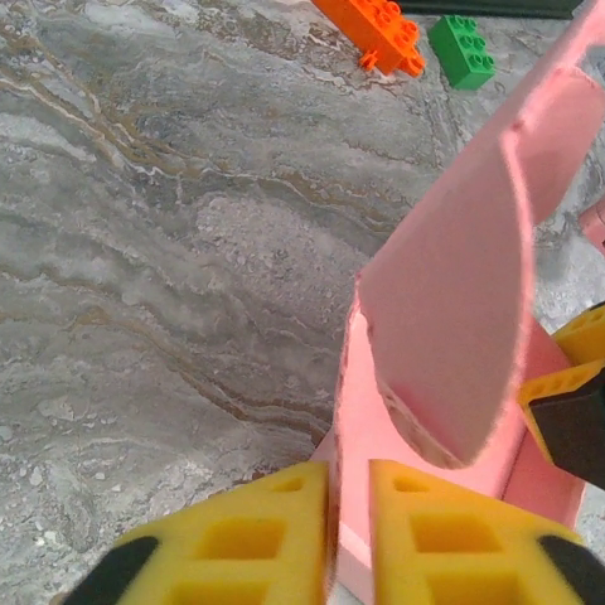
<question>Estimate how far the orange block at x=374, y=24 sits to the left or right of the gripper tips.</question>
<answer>Best guess: 1.7 cm to the right.</answer>
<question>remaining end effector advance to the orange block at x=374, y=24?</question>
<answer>27.7 cm along the approach axis.</answer>
